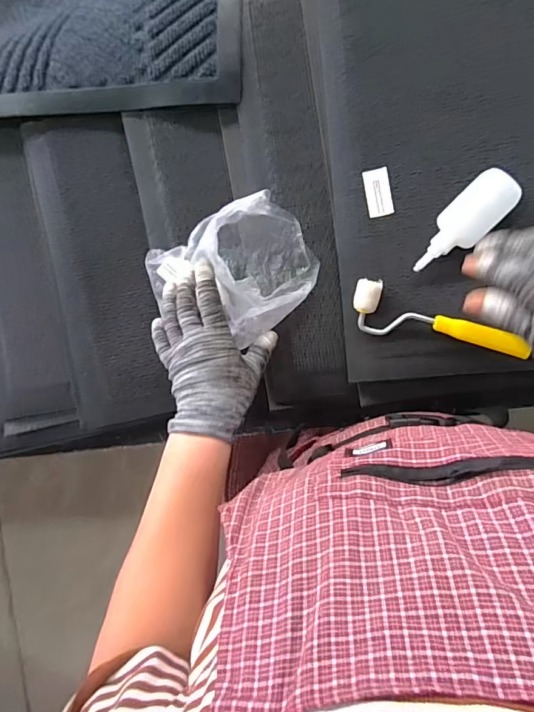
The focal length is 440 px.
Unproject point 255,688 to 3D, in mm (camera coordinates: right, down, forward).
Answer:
(-5, 158, 209)

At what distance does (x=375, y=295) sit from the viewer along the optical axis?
0.46 m

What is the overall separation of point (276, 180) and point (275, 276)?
0.11 metres

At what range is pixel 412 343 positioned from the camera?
47.2 cm

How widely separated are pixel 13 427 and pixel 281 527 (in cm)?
45.3

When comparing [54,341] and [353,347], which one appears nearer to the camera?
[353,347]

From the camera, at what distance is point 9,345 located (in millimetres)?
580

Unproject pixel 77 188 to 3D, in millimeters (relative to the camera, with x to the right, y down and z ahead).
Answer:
(-230, -203, 534)

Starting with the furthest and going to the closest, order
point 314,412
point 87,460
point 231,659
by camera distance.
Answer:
point 87,460
point 314,412
point 231,659

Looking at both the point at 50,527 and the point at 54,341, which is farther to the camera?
the point at 50,527

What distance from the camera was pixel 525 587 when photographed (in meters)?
0.22

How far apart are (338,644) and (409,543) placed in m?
0.07

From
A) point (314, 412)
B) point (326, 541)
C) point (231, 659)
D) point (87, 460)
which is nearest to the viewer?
point (231, 659)

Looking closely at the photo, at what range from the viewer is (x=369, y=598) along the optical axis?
0.746ft

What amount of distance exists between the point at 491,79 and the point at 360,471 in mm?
419

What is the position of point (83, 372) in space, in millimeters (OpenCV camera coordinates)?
(-228, 21, 548)

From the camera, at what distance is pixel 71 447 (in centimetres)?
62.6

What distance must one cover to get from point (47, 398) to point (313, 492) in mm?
420

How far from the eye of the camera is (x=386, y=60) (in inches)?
18.15

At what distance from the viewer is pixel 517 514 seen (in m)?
0.25

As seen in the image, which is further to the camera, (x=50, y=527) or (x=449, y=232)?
(x=50, y=527)

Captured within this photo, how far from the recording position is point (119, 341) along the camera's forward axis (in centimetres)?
54.4

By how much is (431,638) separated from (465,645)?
14 millimetres
